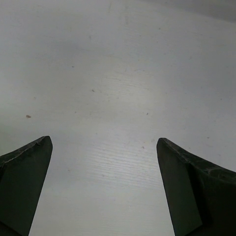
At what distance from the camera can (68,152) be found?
0.298 m

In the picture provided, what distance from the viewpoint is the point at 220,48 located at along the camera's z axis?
0.326 m

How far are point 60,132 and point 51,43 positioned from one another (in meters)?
0.135

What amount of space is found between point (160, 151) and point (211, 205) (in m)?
0.072

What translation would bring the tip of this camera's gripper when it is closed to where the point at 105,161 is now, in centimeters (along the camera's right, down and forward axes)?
(-0.8, 5.1, 15.9)

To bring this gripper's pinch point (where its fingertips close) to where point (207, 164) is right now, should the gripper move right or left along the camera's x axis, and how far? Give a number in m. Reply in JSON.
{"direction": "right", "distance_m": 0.053}

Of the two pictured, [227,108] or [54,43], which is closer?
[54,43]

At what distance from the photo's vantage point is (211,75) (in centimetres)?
32.6

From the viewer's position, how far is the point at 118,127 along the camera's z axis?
308 mm

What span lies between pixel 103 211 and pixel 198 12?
1.178 ft

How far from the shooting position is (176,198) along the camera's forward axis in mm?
106

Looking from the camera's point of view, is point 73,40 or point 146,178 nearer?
point 73,40

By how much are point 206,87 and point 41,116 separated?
270mm

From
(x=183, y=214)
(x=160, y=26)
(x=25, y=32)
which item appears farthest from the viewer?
(x=160, y=26)

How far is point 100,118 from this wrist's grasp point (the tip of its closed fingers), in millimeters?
156

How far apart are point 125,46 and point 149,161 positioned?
0.188 meters

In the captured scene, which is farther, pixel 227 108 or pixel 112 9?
pixel 227 108

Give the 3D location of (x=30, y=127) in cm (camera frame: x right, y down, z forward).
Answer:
(-13.3, 1.4, 28.7)

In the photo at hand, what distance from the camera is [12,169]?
9.2 centimetres

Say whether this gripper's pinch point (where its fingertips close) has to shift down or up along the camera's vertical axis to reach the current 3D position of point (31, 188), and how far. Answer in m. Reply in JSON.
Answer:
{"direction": "down", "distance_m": 0.024}

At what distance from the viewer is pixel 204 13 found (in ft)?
1.043

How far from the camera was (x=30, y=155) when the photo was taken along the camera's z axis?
11.1 centimetres

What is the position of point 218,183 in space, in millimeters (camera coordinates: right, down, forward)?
(33, 22, 65)

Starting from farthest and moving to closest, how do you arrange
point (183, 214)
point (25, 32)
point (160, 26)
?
1. point (160, 26)
2. point (25, 32)
3. point (183, 214)

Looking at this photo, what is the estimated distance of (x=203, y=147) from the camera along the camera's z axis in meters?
0.332

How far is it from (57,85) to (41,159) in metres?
0.183

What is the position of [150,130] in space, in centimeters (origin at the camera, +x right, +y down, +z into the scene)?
(5.3, 2.1, 31.7)
